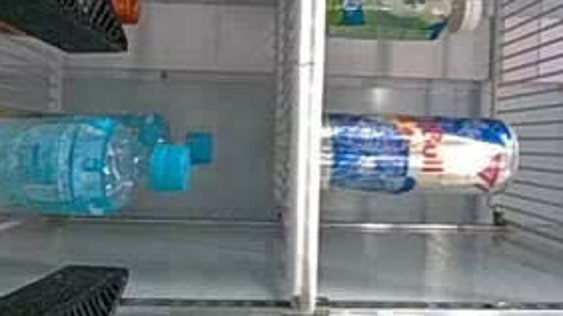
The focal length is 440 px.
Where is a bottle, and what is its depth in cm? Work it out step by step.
Pixel: (390, 155)
Opposite edges: (418, 190), (421, 118)
Span in the image = sqrt((421 - 418)^2 + (190 - 118)^2) = 72 px
Real span ≈ 4.5 cm
Depth = focal length * real span / span in the image = 440 * 4.5 / 72 = 27.5 cm
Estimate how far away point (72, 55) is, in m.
0.538
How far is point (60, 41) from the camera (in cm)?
16.5
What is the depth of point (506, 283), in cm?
31.9
